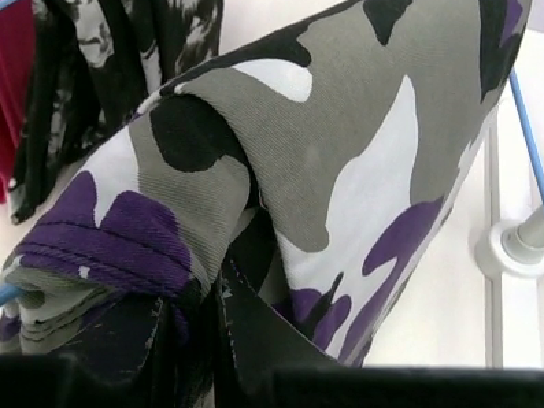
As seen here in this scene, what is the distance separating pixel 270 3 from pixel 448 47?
52.6 centimetres

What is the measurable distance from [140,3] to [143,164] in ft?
0.720

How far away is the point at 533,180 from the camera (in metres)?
0.560

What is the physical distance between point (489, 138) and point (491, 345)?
23.1 centimetres

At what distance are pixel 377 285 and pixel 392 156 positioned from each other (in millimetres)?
47

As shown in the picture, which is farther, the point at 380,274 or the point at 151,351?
the point at 380,274

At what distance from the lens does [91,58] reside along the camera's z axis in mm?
289

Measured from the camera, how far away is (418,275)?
1.624 feet

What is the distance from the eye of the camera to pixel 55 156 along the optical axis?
0.382 metres

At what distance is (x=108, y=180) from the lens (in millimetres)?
112

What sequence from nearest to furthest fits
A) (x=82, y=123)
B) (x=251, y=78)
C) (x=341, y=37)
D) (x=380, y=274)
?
1. (x=251, y=78)
2. (x=341, y=37)
3. (x=380, y=274)
4. (x=82, y=123)

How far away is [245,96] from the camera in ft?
0.438

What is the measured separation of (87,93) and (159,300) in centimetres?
30.2

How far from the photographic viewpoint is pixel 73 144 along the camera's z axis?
397 millimetres

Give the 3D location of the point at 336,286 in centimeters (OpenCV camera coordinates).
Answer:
(1.9, 2.5, 16.6)

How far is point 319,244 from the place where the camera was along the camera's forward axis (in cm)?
15.3

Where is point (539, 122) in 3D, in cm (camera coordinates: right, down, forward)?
(29.4, -9.1, 62.6)

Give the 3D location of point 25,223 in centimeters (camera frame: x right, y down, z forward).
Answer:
(-22.0, 1.8, 45.8)

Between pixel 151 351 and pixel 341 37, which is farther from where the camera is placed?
pixel 341 37

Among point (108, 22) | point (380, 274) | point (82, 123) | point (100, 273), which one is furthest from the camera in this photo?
point (82, 123)

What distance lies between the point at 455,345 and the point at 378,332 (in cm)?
6.3

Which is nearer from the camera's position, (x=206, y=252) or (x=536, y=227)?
(x=206, y=252)

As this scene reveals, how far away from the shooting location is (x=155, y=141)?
0.390 ft
